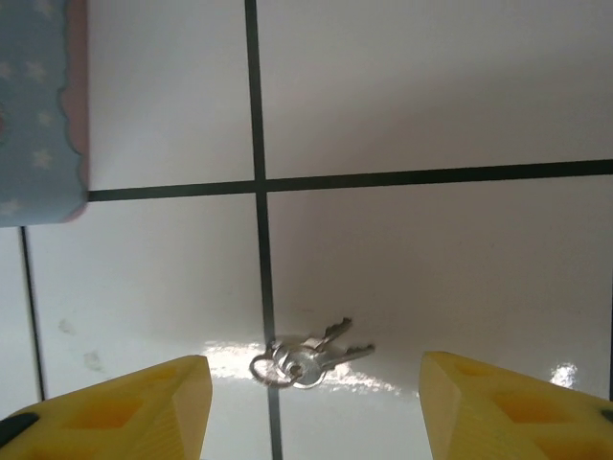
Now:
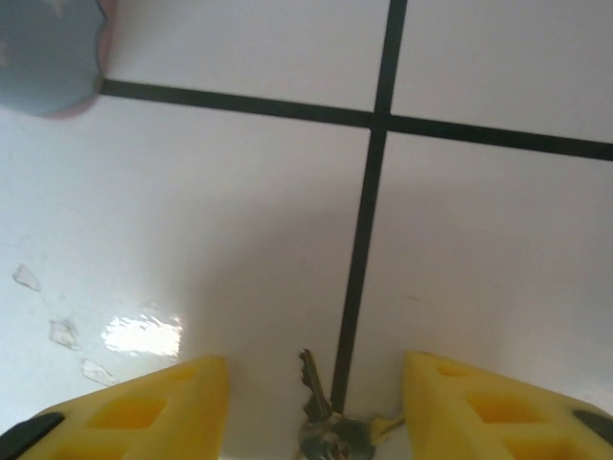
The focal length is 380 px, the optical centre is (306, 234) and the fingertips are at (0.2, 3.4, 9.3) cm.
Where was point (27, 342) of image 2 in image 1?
[70, 369]
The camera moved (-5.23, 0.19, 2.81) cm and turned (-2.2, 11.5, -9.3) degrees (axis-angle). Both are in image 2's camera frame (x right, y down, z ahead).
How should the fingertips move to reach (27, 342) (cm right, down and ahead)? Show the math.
Same point in image 1: (70, 369)
Lens distortion: small
Corrected for the turn = (70, 369) rotated by (2.2, -11.5, 9.3) degrees = (-71, 322)
Shift in x = -71 − 27 = -98 px
Pixels from centre = -71 − 306 = -377 px
Depth = (focal length × move right − pixels from centre × move ahead) ÷ shift = (380 × (-5.23) − (-377) × 2.81) ÷ (-98) = (-1987.4 − (-1059.37)) ÷ (-98) = -928.03 ÷ (-98) = 9.5 cm
Right of the camera ≈ -7.1 cm
Down from the camera ≈ 2.8 cm
Offset = (right, down, depth) − fingertips = (-7.1, 2.8, 9.5) − (0.2, 3.4, 9.3) = (-7.3, -0.6, 0.2) cm
Would the fingertips close on that exact spot? no
